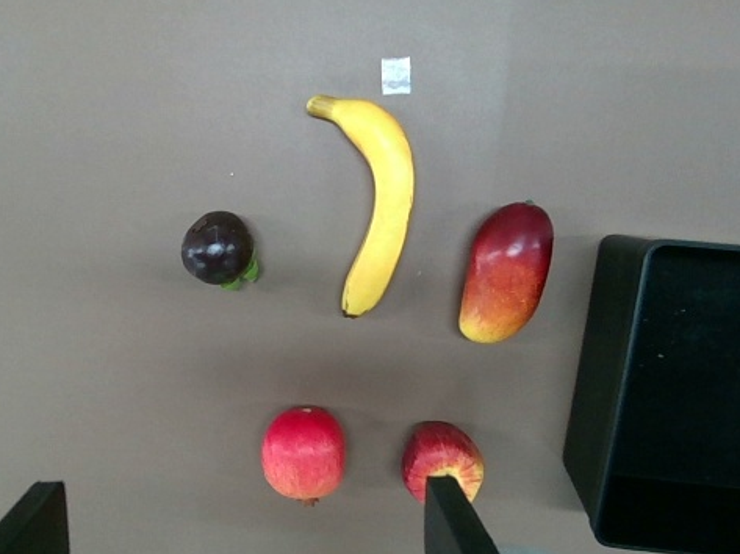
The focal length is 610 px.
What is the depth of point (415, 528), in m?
0.586
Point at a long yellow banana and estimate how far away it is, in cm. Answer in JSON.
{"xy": [368, 124], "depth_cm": 48.8}
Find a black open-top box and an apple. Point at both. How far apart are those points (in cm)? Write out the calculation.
Black open-top box: pixel (675, 443), depth ≈ 55.0 cm
Apple: pixel (437, 448), depth ≈ 51.7 cm
Gap across the image ≈ 22.7 cm
Depth gap = 55.0 - 51.7 = 3.3 cm
Distance = √(gap across the image² + depth gap²) = √(22.7² + 3.3²) = 22.9 cm
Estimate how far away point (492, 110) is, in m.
0.508
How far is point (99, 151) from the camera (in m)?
0.544
